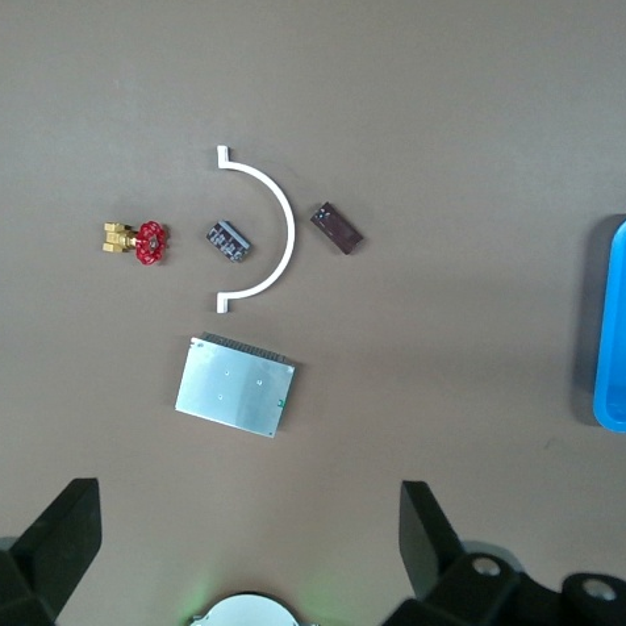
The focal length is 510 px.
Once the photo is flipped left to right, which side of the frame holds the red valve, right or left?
right
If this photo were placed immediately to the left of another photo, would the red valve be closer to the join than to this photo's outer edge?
no
